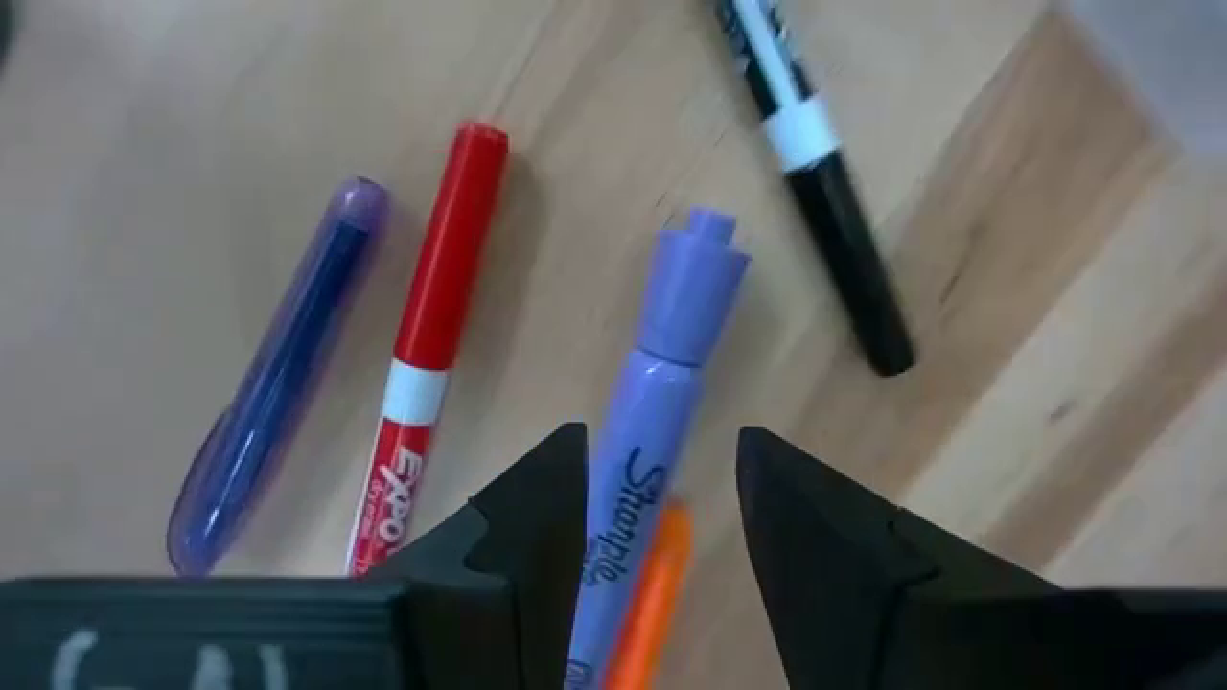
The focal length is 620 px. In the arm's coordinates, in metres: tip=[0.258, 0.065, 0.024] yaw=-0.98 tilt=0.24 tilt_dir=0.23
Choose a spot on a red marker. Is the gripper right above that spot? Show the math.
Red marker: pixel (439, 288)
Where the gripper would land: (665, 441)
Gap right in the image ≈ -0.042 m
Gap up in the image ≈ 0.031 m
Image right, in the arm's axes = (cos(yaw), sin(yaw)) = (cos(-0.98), sin(-0.98)) = (0.557, -0.830)
Image up, in the arm's axes = (-sin(yaw), cos(yaw)) = (0.830, 0.557)
Move = gap right · image right + gap up · image up = -0.042 · (0.557, -0.830) + 0.031 · (0.830, 0.557) = (0.002, 0.052) m
Target = tip + move = (0.258, 0.065) + (0.002, 0.052) = (0.260, 0.117) m
Length of the move = √(0.002² + 0.052²) = 0.052 m
Lined up (within 0.02 m)? 0.052 ≥ 0.02, so no
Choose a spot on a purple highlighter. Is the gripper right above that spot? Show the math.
Purple highlighter: pixel (670, 345)
Where the gripper would land: (665, 441)
Gap right in the image ≈ 0.001 m
Gap up in the image ≈ 0.020 m
Image right, in the arm's axes = (cos(yaw), sin(yaw)) = (cos(-0.98), sin(-0.98)) = (0.557, -0.830)
Image up, in the arm's axes = (-sin(yaw), cos(yaw)) = (0.830, 0.557)
Move = gap right · image right + gap up · image up = 0.001 · (0.557, -0.830) + 0.020 · (0.830, 0.557) = (0.017, 0.010) m
Target = tip + move = (0.258, 0.065) + (0.017, 0.010) = (0.275, 0.075) m
Length of the move = √(0.017² + 0.010²) = 0.01972 m
Lined up (within 0.02 m)? 0.01972 < 0.02, so yes
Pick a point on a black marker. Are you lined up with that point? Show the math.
Black marker: pixel (825, 192)
Where the gripper would land: (665, 441)
Gap right in the image ≈ 0.031 m
Gap up in the image ≈ 0.048 m
Image right, in the arm's axes = (cos(yaw), sin(yaw)) = (cos(-0.98), sin(-0.98)) = (0.557, -0.830)
Image up, in the arm's axes = (-sin(yaw), cos(yaw)) = (0.830, 0.557)
Move = gap right · image right + gap up · image up = 0.031 · (0.557, -0.830) + 0.048 · (0.830, 0.557) = (0.057, 0.001) m
Target = tip + move = (0.258, 0.065) + (0.057, 0.001) = (0.315, 0.066) m
Length of the move = √(0.057² + 0.001²) = 0.057 m
Lined up (within 0.02 m)? 0.057 ≥ 0.02, so no
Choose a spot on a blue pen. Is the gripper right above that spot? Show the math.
Blue pen: pixel (278, 414)
Where the gripper would land: (665, 441)
Gap right in the image ≈ -0.076 m
Gap up in the image ≈ 0.005 m
Image right, in the arm's axes = (cos(yaw), sin(yaw)) = (cos(-0.98), sin(-0.98)) = (0.557, -0.830)
Image up, in the arm's axes = (-sin(yaw), cos(yaw)) = (0.830, 0.557)
Move = gap right · image right + gap up · image up = -0.076 · (0.557, -0.830) + 0.005 · (0.830, 0.557) = (-0.038, 0.066) m
Target = tip + move = (0.258, 0.065) + (-0.038, 0.066) = (0.220, 0.131) m
Length of the move = √((-0.038)² + 0.066²) = 0.076 m
Lined up (within 0.02 m)? 0.076 ≥ 0.02, so no
